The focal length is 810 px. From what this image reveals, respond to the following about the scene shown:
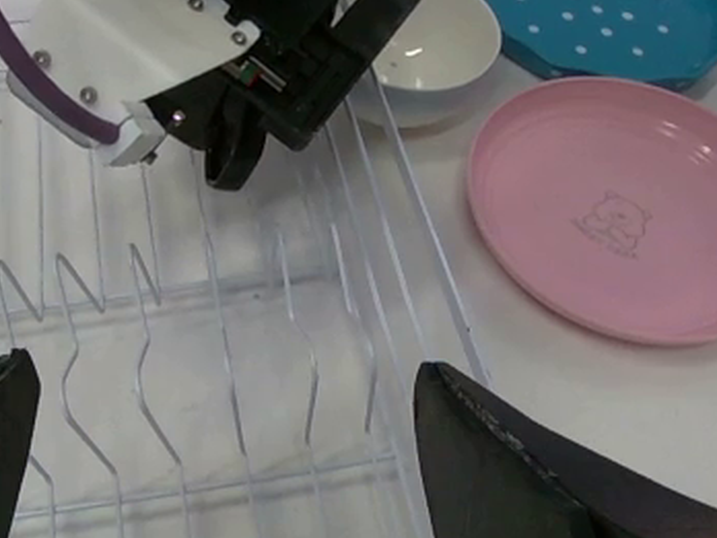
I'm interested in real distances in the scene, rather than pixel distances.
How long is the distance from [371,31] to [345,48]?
0.019 metres

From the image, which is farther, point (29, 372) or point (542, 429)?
point (29, 372)

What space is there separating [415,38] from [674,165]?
0.188m

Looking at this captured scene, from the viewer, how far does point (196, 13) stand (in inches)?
11.04

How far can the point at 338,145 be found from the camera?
528 mm

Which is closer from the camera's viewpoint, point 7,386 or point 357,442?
point 7,386

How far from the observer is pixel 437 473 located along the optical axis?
5.33 inches

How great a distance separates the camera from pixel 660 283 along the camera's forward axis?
49.4cm

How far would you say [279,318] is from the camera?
0.448m

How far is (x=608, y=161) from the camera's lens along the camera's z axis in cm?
54.3

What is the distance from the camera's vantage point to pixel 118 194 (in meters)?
0.481

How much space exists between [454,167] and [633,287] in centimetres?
13.0

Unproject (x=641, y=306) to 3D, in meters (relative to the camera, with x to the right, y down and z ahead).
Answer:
(0.159, 0.021, 0.482)

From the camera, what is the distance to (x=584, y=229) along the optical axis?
1.668 ft

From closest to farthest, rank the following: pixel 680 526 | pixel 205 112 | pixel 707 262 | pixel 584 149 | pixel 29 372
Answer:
1. pixel 680 526
2. pixel 29 372
3. pixel 205 112
4. pixel 707 262
5. pixel 584 149

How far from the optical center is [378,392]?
17.00 inches

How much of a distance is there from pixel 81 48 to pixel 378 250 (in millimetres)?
254

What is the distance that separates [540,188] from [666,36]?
19.1 centimetres

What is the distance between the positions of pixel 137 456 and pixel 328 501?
0.319 feet

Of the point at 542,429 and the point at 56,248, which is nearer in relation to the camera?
the point at 542,429

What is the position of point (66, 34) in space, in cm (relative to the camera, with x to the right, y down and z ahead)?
(-9.7, -7.9, 26.0)

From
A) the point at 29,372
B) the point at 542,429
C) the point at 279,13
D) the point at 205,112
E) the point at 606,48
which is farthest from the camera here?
the point at 606,48

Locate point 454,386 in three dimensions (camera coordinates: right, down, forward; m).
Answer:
(0.015, 0.019, 0.130)
